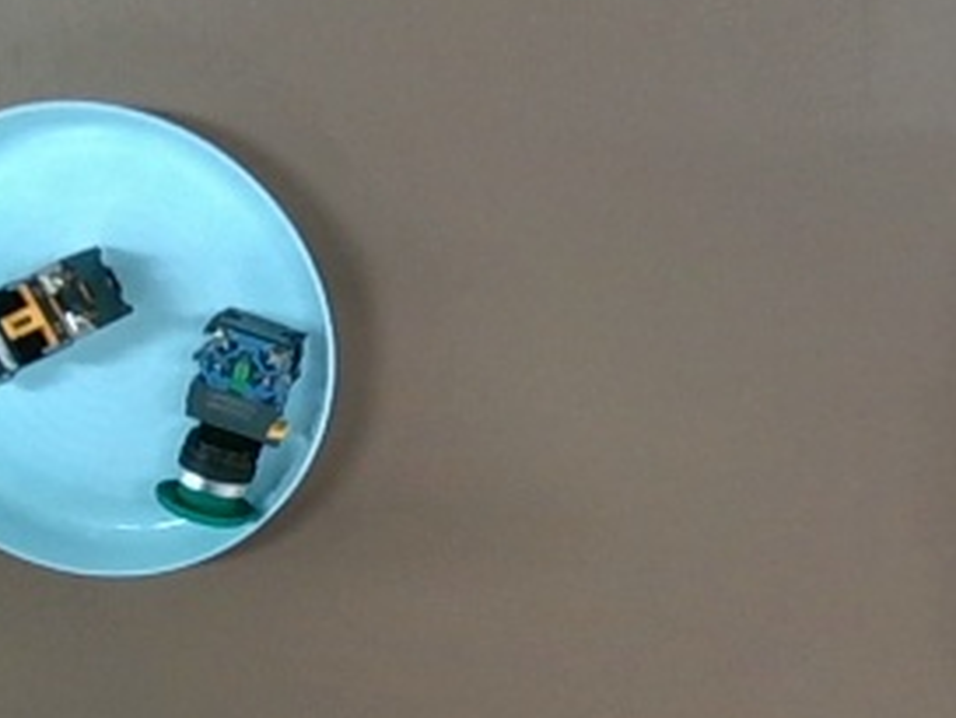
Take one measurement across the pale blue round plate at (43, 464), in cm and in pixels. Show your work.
Real size ≈ 18.3 cm
Edge pixels: (92, 103), (92, 572)
Size in the image = 572 - 103 = 469 px
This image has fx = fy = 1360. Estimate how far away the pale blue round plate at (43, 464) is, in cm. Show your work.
Distance = focal length · real size / size in the image = 1360 · 18.3 / 469 = 53.1 cm
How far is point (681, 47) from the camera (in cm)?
49.9
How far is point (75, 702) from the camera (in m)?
0.573
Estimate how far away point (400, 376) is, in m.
0.534
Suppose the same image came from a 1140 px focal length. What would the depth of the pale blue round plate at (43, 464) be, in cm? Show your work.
Distance = focal length · real size / size in the image = 1140 · 18.3 / 469 = 44.5 cm
